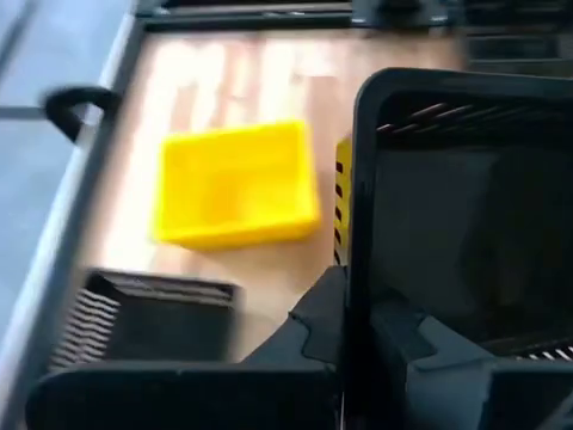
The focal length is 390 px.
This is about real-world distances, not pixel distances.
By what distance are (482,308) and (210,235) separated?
248 millimetres

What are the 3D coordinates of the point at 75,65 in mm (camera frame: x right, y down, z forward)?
(-956, -683, 1833)

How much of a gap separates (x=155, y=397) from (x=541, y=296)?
0.639 feet

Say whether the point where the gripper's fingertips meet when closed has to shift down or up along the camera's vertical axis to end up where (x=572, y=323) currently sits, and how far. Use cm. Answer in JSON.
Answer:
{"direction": "down", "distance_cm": 3.4}

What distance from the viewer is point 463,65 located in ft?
1.56

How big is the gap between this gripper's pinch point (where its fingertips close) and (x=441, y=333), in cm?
4.5

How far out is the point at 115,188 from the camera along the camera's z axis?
46.9 centimetres

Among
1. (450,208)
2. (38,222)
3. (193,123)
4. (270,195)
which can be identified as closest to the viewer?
(450,208)

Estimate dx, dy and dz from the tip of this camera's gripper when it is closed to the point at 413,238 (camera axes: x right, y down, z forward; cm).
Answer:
(3.5, -1.0, 5.0)

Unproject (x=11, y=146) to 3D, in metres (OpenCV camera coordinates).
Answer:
(-1.129, -0.282, 1.674)

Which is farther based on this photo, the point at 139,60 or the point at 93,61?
the point at 93,61

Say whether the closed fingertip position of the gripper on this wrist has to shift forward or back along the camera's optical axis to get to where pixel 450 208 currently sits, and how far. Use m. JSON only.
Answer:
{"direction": "forward", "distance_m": 0.051}

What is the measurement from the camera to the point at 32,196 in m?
1.55

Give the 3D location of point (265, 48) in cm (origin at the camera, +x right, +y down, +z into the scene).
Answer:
(-2.7, -22.8, 53.3)

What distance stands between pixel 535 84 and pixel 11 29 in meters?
2.53

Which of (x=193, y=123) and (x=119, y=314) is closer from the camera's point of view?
(x=119, y=314)

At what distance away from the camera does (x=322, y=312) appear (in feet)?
0.24

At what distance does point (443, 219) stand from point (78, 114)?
0.51m

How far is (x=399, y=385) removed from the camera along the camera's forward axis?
2.40 inches

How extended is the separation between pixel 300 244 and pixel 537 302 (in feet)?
0.85

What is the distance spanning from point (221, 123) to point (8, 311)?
4.242 feet

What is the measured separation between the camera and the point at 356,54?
1.666 feet

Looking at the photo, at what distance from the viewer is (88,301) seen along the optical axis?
0.38 m

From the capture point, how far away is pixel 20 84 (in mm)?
1828

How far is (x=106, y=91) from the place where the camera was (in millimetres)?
496

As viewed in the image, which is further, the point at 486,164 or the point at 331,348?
the point at 486,164

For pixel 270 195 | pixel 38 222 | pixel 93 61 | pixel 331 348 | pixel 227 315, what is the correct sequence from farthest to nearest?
1. pixel 93 61
2. pixel 38 222
3. pixel 270 195
4. pixel 227 315
5. pixel 331 348
